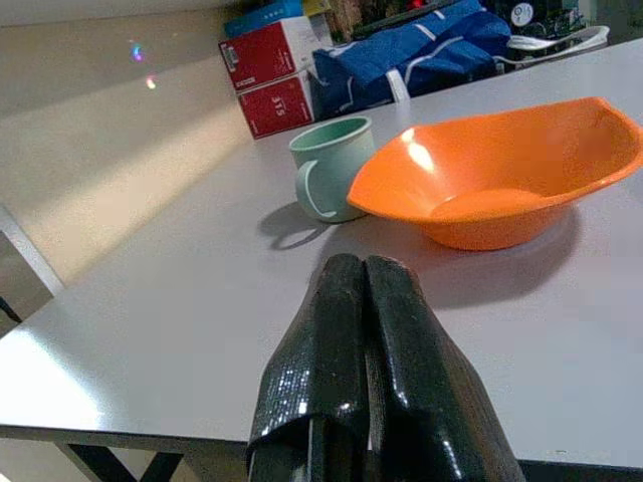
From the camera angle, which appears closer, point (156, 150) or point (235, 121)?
point (156, 150)

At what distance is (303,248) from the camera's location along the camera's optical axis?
1.226 ft

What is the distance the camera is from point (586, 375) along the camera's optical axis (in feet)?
0.593

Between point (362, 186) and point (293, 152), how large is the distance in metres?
0.084

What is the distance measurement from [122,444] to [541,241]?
29.5cm

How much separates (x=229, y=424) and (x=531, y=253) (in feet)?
0.700

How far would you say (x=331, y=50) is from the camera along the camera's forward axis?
0.819 m

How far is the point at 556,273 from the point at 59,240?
1.740ft

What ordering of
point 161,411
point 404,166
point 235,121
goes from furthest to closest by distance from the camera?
point 235,121, point 404,166, point 161,411

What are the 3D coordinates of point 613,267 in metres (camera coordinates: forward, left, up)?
(0.232, -0.165, -0.016)

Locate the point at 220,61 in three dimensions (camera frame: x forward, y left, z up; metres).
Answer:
(0.862, 0.221, 0.378)

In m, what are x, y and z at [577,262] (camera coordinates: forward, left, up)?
(0.246, -0.153, -0.014)

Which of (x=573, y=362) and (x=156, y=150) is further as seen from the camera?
(x=156, y=150)

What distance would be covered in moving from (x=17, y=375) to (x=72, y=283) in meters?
0.184

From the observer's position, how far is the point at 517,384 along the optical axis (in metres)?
0.187

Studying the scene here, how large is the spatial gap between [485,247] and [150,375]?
0.246 meters

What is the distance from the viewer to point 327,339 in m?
0.065

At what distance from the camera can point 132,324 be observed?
1.159 feet

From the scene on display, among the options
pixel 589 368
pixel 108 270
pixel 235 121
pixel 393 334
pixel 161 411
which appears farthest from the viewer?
pixel 235 121

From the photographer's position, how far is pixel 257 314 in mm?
305

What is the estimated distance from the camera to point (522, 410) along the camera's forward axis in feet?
0.577

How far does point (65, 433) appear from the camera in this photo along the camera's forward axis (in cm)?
26.0
